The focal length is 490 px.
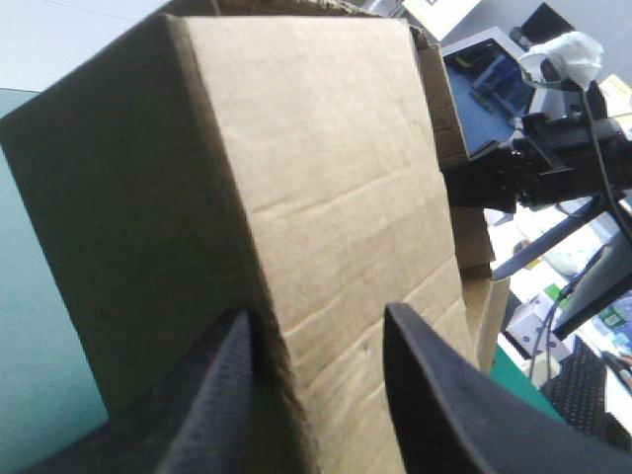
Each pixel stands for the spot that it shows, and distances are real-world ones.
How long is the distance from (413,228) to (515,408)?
122 mm

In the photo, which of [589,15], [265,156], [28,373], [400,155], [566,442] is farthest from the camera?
[589,15]

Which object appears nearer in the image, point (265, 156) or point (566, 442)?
point (566, 442)

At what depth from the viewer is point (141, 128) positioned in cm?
11.9

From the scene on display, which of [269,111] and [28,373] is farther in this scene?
[28,373]

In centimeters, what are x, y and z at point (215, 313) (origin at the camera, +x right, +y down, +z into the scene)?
(-2.4, 2.6, 12.4)

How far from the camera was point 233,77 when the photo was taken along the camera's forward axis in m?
0.115

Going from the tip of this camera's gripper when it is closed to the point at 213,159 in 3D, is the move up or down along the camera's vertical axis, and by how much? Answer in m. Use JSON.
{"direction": "up", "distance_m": 0.044}

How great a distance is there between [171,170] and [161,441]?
0.067 metres

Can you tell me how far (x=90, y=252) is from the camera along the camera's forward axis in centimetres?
14.8

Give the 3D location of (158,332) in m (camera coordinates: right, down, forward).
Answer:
(-0.044, 0.034, 0.140)

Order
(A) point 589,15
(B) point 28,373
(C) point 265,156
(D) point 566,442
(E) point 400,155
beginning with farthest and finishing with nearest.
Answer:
(A) point 589,15 → (B) point 28,373 → (E) point 400,155 → (C) point 265,156 → (D) point 566,442

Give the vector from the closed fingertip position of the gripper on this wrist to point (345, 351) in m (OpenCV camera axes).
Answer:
(0.008, 0.008, 0.021)

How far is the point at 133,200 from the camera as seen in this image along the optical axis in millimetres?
129

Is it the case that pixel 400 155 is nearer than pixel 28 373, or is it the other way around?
pixel 400 155

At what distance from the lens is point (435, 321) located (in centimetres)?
20.3

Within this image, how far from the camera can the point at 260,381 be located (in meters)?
0.123

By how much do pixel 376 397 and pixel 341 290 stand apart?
0.123ft

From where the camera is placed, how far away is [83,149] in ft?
0.443

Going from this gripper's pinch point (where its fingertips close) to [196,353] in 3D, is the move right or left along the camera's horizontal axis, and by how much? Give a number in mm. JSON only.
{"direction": "left", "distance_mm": 24}

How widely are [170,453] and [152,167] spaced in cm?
7.5

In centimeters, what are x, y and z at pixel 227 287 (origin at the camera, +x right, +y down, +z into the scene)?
(-2.1, 1.8, 11.9)

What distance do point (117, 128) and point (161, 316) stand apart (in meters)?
0.053

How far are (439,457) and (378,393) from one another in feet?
0.263

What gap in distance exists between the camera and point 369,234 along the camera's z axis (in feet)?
0.532

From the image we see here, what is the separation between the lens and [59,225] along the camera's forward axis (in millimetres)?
153

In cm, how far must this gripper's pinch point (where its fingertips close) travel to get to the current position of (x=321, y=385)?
1.7
